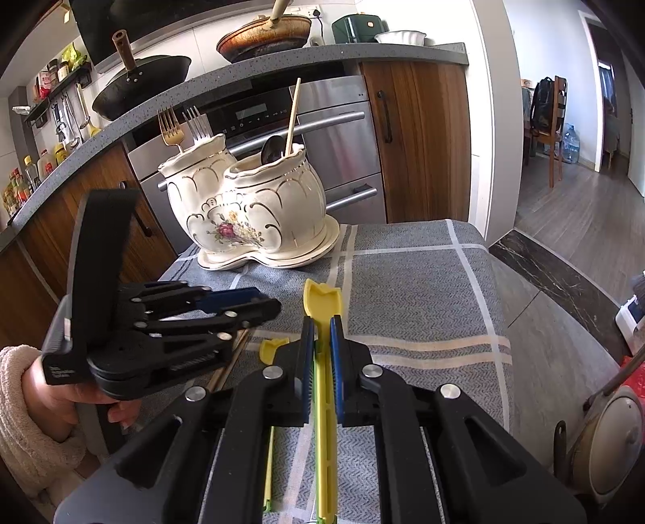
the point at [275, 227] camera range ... 21.5 centimeters
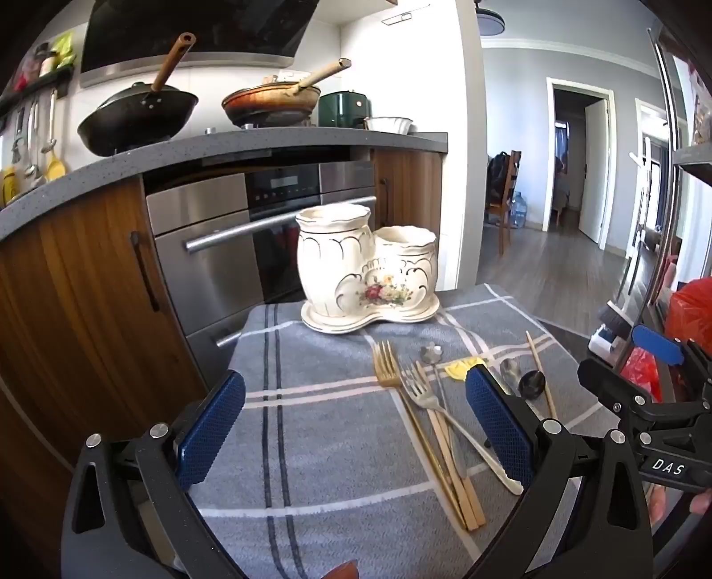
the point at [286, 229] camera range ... 58.6 centimeters
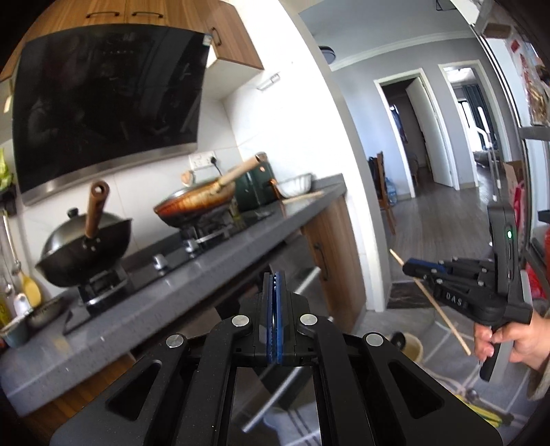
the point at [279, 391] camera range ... 44.4 centimeters
